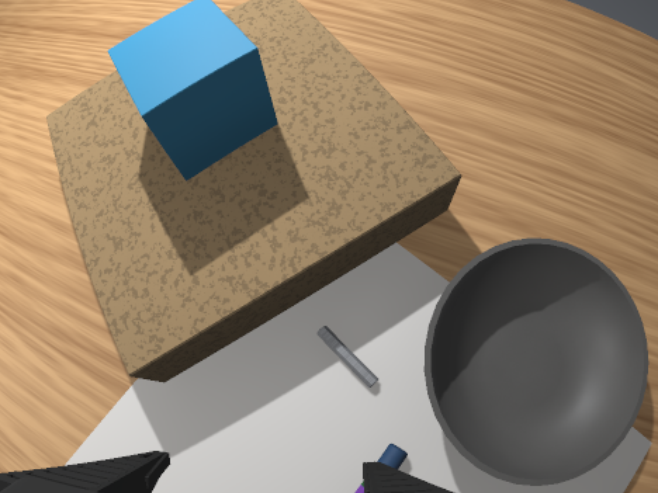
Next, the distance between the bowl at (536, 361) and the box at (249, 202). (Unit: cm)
16.9 cm

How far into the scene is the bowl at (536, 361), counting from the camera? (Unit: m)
0.209 m

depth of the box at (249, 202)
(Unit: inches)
8.2 in

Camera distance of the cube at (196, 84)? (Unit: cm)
16.9 cm

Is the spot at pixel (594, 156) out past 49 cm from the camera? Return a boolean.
false

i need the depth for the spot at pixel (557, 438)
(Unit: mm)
187 mm

